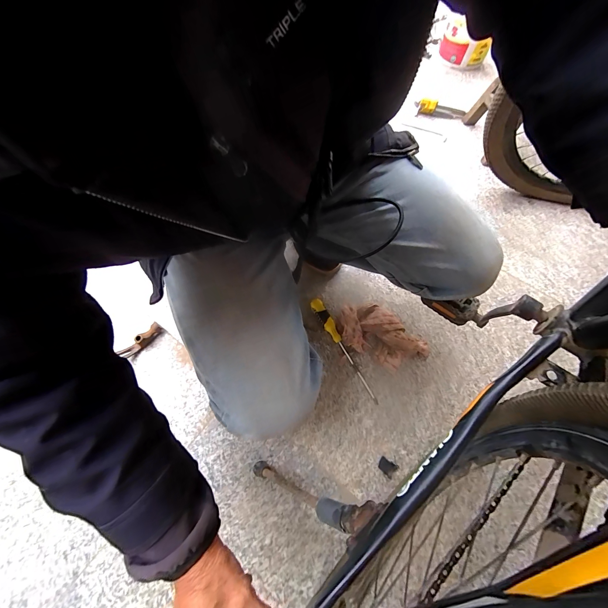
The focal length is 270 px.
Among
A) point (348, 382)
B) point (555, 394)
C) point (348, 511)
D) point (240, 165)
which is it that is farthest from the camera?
point (348, 382)

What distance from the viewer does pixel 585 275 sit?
0.672m

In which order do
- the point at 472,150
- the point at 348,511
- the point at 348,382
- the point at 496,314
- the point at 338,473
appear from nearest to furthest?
the point at 348,511 → the point at 496,314 → the point at 338,473 → the point at 348,382 → the point at 472,150

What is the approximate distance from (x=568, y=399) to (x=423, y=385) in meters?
0.366

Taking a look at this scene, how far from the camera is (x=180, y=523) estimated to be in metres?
0.264

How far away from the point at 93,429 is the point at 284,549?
398mm

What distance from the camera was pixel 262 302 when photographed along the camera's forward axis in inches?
14.03

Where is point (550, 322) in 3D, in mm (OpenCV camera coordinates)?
(290, 22, 319)

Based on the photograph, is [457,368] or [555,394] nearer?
[555,394]

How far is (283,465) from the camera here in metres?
0.507

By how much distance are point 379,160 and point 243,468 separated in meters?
0.571

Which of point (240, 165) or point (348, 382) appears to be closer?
point (240, 165)

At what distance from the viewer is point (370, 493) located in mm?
491

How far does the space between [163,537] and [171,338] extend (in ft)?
1.355

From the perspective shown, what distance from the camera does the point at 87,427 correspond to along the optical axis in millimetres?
240

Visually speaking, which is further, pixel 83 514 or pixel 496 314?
pixel 496 314

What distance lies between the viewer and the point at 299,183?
206mm

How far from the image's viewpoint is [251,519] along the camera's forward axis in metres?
0.476

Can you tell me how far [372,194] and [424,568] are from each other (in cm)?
60.5

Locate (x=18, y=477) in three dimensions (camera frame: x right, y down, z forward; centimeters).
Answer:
(-52.4, 31.8, 50.0)

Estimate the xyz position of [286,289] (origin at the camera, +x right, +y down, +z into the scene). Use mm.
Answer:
(-25, -21, 398)

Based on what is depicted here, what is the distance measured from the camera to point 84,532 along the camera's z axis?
464 millimetres

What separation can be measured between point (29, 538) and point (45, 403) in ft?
1.519
